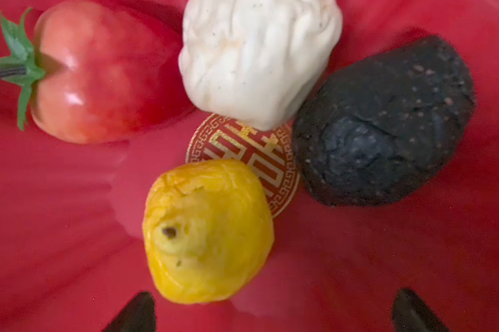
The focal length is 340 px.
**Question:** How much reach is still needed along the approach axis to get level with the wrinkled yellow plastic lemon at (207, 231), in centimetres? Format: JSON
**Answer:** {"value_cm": 3.3}

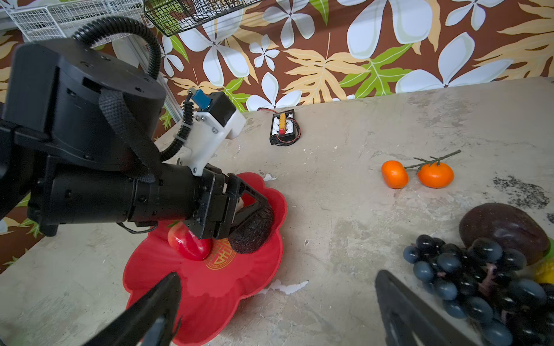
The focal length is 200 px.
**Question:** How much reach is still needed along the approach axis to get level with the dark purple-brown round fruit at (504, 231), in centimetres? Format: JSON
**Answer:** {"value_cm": 8.1}

